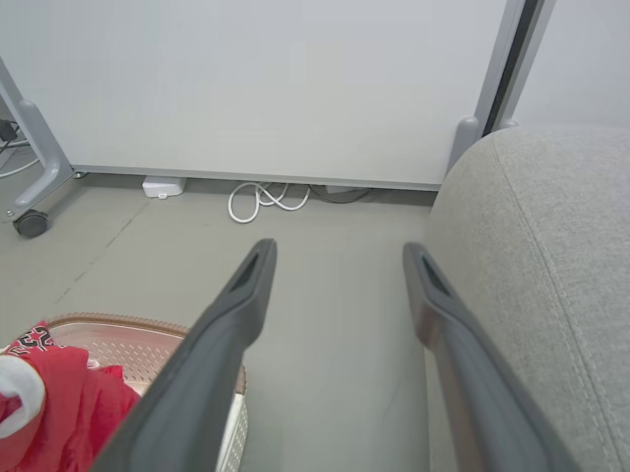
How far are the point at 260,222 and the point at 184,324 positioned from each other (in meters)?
0.28

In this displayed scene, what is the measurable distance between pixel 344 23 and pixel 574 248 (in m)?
0.51

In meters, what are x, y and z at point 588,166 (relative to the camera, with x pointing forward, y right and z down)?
(0.259, 0.242, -0.062)

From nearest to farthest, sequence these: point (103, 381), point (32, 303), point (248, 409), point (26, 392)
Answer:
point (26, 392) → point (103, 381) → point (248, 409) → point (32, 303)

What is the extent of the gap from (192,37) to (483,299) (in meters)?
0.64

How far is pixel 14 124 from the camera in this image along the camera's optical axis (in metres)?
1.12

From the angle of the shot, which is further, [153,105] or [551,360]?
[153,105]

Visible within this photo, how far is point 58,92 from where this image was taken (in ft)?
2.31

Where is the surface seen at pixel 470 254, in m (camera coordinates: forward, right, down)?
(0.283, 0.142, 0.017)

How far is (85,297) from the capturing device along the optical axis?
24.82 inches

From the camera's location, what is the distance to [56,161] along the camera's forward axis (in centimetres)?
81.2

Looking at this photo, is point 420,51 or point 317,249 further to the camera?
point 317,249

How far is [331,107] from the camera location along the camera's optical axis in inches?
25.06

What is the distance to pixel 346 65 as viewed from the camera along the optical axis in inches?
22.77

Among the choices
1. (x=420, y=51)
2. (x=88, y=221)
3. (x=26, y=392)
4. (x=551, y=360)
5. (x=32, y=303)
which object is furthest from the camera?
(x=88, y=221)

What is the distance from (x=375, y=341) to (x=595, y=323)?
395 millimetres

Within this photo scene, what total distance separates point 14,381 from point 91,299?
42.4cm

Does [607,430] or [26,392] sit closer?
[607,430]

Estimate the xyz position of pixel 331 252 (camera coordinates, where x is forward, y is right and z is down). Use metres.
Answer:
(0.687, 0.035, 0.035)

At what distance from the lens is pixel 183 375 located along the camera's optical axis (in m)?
0.07

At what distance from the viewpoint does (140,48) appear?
61.5 centimetres

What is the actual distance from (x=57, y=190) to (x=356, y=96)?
2.732ft

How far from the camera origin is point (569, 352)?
16.6cm
